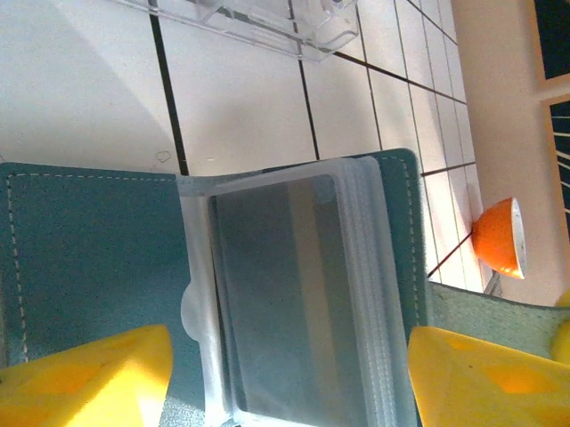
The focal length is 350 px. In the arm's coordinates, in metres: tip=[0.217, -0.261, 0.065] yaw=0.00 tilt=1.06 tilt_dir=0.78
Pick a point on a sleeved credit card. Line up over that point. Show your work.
Sleeved credit card: pixel (293, 285)
Spot straight below the gripper: (183, 330)
Error right in the picture ≈ 0.016 m
Error up in the picture ≈ 0.015 m
Picture right, in the arm's axes = (cos(yaw), sin(yaw)) = (cos(0.00), sin(0.00)) = (1.000, 0.000)
Picture up, in the arm's axes = (-sin(yaw), cos(yaw)) = (0.000, 1.000)
Move = error right × picture right + error up × picture up = 0.016 × (1.000, 0.000) + 0.015 × (0.000, 1.000) = (0.016, 0.015) m
Goal = tip + move = (0.217, -0.261) + (0.016, 0.015) = (0.233, -0.246) m
Distance to move = √(0.016² + 0.015²) = 0.022 m
Lined up before the move (within 0.02 m)? 0.022 ≥ 0.02, so no
